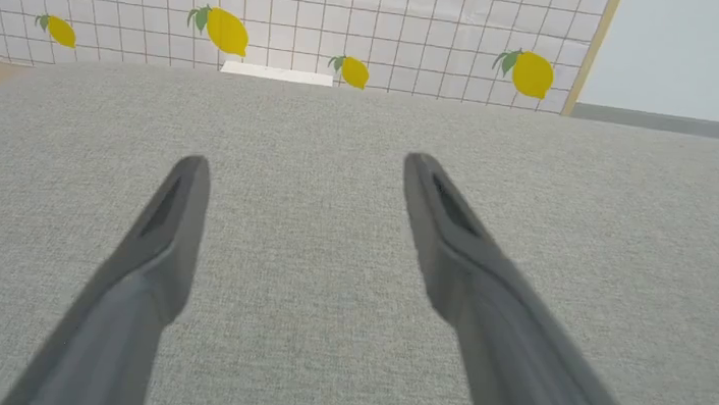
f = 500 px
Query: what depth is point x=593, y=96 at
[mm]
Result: 1170 millimetres.
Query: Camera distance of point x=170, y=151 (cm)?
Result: 31.8 centimetres.
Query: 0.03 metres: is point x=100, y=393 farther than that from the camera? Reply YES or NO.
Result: YES.
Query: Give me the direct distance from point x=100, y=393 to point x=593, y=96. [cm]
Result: 126.8 centimetres.
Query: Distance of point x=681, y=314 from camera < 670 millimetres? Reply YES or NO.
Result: YES.
